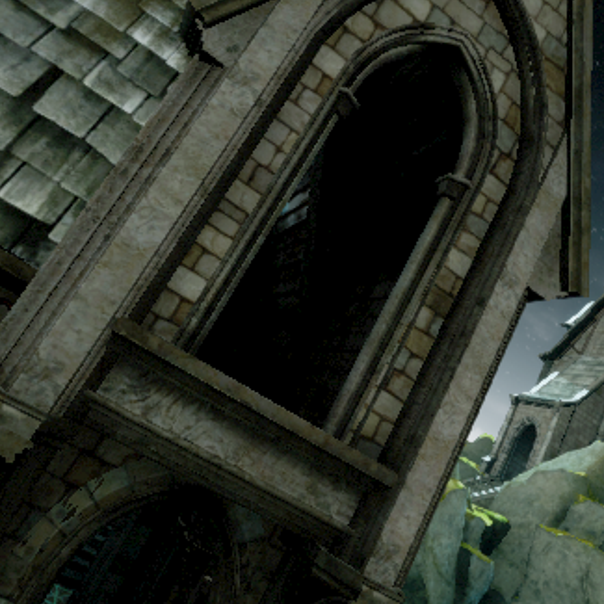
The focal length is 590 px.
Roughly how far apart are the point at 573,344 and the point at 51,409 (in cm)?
4491

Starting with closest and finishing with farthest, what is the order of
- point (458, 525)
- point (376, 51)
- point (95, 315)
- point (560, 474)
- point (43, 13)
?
point (95, 315), point (376, 51), point (43, 13), point (458, 525), point (560, 474)

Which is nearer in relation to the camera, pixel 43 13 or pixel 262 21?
pixel 262 21

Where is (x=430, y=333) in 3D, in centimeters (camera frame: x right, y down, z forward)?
(144, 33, 659)

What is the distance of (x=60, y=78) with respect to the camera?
7.11 metres

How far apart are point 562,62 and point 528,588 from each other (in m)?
22.7

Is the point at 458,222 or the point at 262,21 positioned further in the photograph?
the point at 458,222

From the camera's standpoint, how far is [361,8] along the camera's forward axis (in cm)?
646

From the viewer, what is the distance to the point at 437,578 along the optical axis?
71.9ft

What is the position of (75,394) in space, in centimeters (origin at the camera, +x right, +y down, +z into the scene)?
(-195, 78, 534)

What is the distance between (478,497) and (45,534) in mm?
32743

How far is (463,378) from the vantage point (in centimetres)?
644

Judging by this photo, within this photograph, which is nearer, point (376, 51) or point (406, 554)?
point (406, 554)

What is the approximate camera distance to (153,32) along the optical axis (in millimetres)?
8161

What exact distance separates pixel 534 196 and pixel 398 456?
134 inches

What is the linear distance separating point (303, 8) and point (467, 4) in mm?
2299

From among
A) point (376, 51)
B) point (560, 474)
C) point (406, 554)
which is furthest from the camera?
point (560, 474)

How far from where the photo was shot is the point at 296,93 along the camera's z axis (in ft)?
20.3

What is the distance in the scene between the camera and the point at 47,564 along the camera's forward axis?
6334 millimetres

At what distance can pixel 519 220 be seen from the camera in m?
6.81

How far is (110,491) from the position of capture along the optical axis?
656cm

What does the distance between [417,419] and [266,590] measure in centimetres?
260

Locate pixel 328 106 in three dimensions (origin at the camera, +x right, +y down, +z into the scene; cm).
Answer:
(29, -214, 634)
